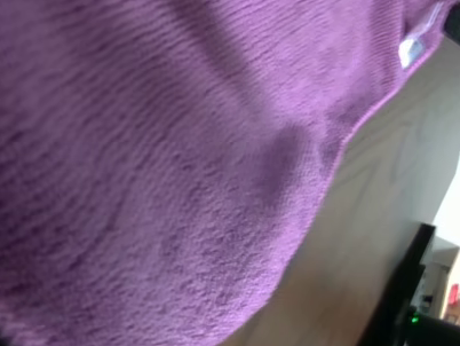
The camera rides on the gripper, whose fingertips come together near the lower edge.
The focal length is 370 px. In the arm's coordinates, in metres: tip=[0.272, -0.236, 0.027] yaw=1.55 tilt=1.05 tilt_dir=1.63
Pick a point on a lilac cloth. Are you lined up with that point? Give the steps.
Lilac cloth: at (137, 122)
Going straight down, the gripper lands at: (171, 289)
Offset right in the picture ≈ -0.005 m
Offset up in the picture ≈ 0.051 m
Picture right, in the arm's axes = (cos(yaw), sin(yaw)) = (cos(1.55), sin(1.55)) = (0.021, 1.000)
Picture up, in the arm's axes = (-sin(yaw), cos(yaw)) = (-1.000, 0.021)
Move = offset right × picture right + offset up × picture up = -0.005 × (0.021, 1.000) + 0.051 × (-1.000, 0.021) = (-0.051, -0.004) m
Target = tip + move = (0.272, -0.236) + (-0.051, -0.004) = (0.221, -0.240) m
Distance to move = √((-0.051)² + (-0.004)²) = 0.051 m
Lined up (within 0.02 m)? 0.051 ≥ 0.02, so no
